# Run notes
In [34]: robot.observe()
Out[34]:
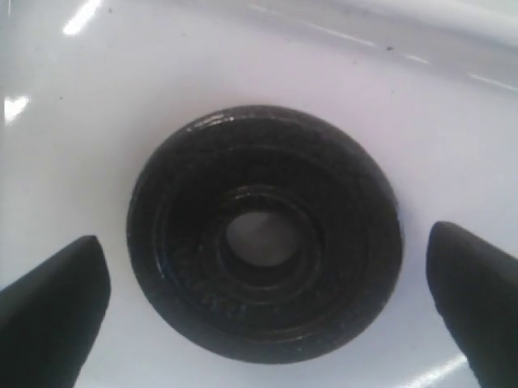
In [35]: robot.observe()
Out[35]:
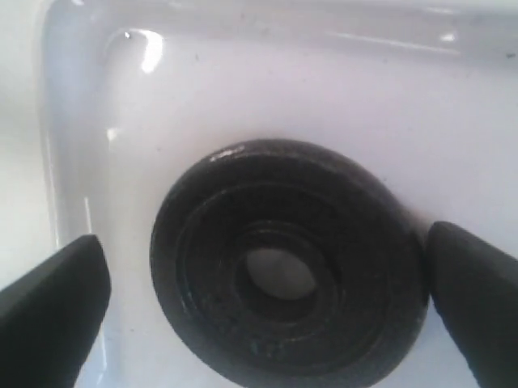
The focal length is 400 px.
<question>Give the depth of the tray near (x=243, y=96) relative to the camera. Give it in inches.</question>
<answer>~4.9 inches.</answer>
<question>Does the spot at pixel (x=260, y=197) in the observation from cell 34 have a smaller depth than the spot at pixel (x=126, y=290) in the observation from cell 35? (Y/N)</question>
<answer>Y.</answer>
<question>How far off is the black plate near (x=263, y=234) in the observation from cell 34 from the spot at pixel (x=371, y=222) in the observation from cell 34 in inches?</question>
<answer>~1.4 inches.</answer>
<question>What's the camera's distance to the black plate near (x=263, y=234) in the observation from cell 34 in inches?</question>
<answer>~5.4 inches.</answer>
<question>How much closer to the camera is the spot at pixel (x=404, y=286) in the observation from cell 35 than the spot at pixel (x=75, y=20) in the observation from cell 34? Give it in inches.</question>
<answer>0.9 inches.</answer>
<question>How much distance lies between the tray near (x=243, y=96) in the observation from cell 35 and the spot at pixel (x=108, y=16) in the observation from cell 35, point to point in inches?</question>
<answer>~2.0 inches.</answer>
